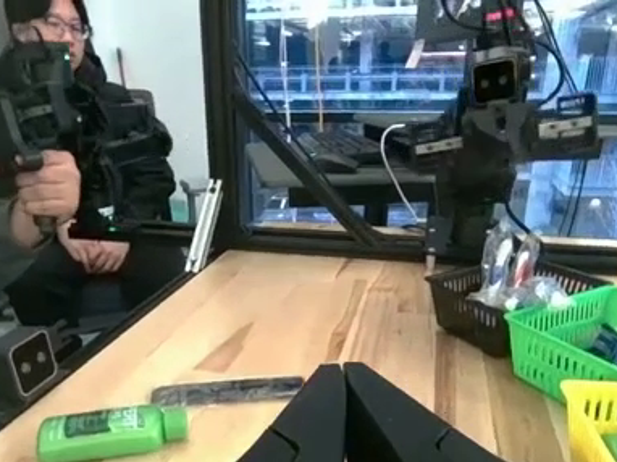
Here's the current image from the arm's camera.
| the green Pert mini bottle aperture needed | 3.3 centimeters |
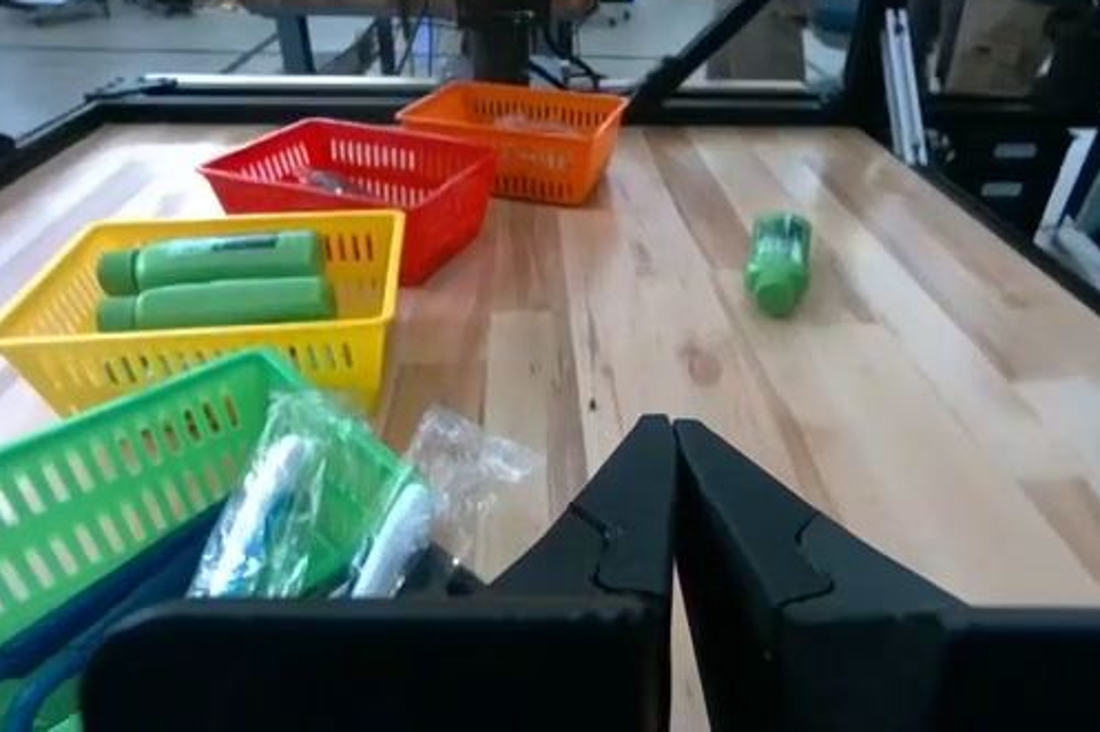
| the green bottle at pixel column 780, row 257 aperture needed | 4.1 centimeters |
